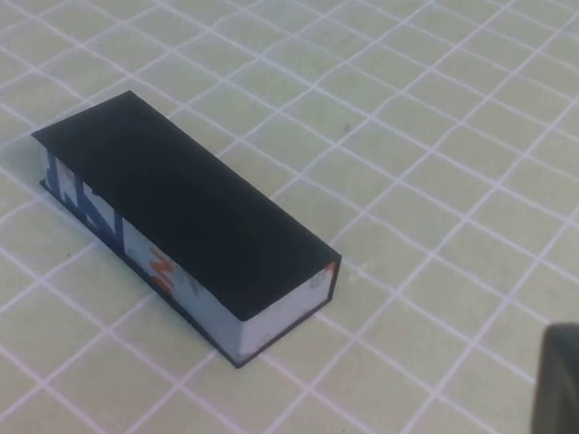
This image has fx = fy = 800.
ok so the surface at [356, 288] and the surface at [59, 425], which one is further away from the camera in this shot surface at [356, 288]
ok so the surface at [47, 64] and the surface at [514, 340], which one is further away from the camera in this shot surface at [47, 64]
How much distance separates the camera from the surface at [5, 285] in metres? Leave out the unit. 0.422
